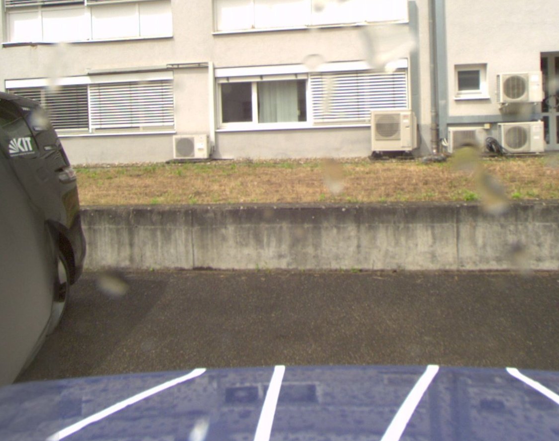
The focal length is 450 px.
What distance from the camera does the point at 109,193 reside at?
7.24m

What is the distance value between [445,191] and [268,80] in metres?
5.18

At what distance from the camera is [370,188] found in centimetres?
661

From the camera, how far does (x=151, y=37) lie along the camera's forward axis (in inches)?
393

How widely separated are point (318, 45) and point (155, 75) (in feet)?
12.5

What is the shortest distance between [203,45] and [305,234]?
6762 millimetres

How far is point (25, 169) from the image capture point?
3.40 metres

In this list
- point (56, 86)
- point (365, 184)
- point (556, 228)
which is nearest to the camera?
point (556, 228)

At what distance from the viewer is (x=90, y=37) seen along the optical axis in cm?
1015

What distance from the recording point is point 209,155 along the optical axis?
9969 millimetres

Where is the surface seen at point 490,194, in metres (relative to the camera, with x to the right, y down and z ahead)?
(2.66, -0.34, 5.73)

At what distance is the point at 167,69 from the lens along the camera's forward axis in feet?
32.5

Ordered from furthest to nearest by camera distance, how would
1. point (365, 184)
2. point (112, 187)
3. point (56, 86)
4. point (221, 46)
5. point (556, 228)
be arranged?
point (56, 86), point (221, 46), point (112, 187), point (365, 184), point (556, 228)

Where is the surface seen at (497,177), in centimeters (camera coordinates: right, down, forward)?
(350, -70, 728)

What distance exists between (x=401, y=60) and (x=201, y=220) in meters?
6.48

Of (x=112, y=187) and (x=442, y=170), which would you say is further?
(x=442, y=170)

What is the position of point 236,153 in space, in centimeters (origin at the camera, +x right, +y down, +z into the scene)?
(-97, -152, 1016)

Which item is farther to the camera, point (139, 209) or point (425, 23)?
point (425, 23)

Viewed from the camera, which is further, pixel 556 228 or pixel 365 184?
pixel 365 184

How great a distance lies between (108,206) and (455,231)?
424 cm

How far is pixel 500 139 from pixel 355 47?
3.53 meters

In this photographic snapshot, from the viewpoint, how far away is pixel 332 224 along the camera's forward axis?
181 inches

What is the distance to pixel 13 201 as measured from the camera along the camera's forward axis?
3173 mm
